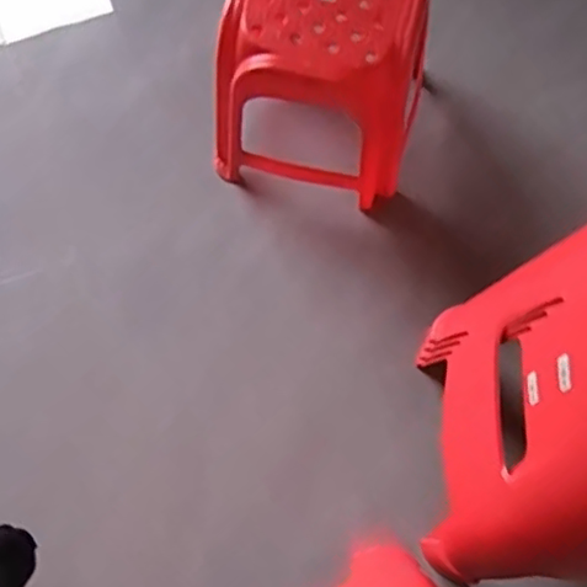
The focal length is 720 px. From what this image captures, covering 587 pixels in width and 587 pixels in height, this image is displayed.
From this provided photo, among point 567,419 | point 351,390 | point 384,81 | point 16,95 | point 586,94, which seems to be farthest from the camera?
point 16,95

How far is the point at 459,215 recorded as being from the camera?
3.748 feet

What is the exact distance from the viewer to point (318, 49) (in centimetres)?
96.3

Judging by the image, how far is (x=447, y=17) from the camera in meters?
1.326

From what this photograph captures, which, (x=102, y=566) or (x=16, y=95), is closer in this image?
(x=102, y=566)

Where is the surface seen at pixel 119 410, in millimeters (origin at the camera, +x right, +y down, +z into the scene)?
(-266, 181, 1093)

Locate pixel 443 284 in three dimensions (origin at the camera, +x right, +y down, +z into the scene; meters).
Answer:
(0.233, -0.011, 1.124)

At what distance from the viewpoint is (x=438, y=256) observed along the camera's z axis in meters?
1.134

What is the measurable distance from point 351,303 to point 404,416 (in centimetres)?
19.7

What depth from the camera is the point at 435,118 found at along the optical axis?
1192 mm

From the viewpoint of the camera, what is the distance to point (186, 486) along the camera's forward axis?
1065 mm

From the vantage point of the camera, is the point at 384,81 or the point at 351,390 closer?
the point at 384,81

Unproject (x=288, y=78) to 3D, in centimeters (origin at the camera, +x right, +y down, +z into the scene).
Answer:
(-0.6, -26.9, 96.4)

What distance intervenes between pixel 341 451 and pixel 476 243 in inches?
15.00

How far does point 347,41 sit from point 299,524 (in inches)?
26.14

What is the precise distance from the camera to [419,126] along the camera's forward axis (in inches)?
46.88

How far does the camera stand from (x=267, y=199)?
1.170 metres

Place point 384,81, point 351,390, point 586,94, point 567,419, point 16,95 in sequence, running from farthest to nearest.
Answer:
point 16,95 > point 586,94 > point 351,390 > point 384,81 > point 567,419

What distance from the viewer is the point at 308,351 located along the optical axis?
1121 mm

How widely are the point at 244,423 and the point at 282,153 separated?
1.354ft

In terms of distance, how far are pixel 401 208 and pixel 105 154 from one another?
0.499 meters

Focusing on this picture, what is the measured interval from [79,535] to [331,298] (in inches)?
20.52

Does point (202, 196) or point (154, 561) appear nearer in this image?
point (154, 561)
